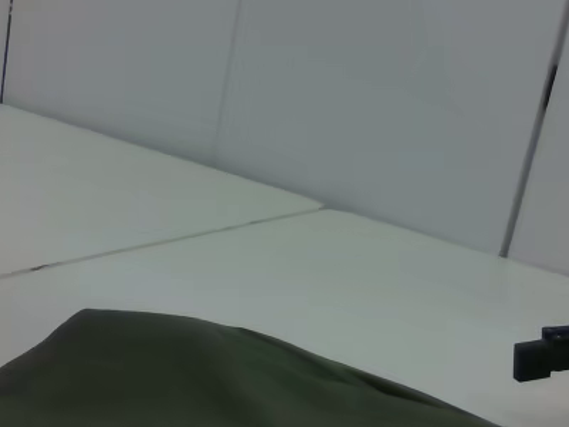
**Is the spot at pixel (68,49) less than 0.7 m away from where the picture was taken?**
No.

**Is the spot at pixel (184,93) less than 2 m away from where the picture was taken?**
Yes.

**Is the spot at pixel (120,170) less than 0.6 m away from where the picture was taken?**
No.

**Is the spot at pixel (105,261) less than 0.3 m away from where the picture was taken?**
No.

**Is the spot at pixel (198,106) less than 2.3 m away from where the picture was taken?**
Yes.

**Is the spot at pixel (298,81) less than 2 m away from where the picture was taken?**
Yes.

